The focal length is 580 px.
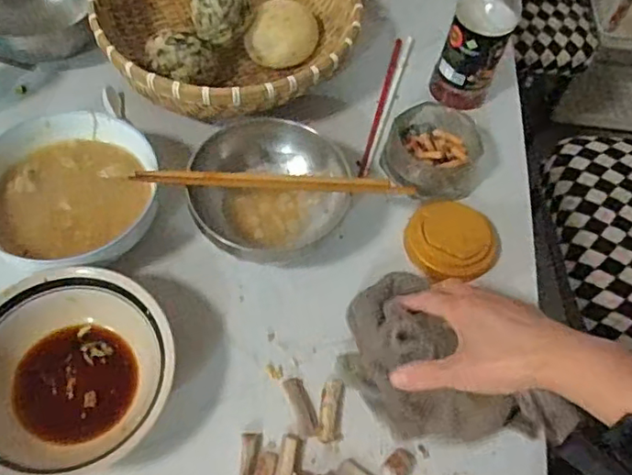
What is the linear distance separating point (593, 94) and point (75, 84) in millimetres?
1659

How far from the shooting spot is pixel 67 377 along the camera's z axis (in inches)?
19.14

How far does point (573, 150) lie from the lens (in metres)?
1.068

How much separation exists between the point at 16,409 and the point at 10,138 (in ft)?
0.873

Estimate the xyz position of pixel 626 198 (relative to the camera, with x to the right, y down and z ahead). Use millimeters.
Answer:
(529, -67, 1024)

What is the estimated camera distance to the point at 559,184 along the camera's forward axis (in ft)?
3.408

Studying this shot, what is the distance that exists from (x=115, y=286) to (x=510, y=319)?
32.0 cm

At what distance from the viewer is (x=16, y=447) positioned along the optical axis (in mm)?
436

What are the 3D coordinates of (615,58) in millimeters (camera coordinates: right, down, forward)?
(882, -531, 1766)

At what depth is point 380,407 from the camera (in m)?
0.499

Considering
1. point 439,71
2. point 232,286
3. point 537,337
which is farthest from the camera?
point 439,71

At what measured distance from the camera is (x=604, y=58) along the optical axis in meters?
1.787

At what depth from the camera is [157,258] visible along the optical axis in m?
0.571

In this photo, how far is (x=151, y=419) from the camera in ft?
1.456

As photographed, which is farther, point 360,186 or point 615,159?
point 615,159

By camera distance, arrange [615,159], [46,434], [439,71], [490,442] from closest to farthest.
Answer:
[46,434] → [490,442] → [439,71] → [615,159]

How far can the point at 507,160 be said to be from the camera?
67.8 centimetres

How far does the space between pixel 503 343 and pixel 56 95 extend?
552 mm

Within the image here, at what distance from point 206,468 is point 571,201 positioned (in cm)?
79.7

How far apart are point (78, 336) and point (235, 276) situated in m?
0.153

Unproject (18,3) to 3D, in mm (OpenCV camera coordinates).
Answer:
(-359, -283, 679)

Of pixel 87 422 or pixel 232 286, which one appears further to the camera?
pixel 232 286
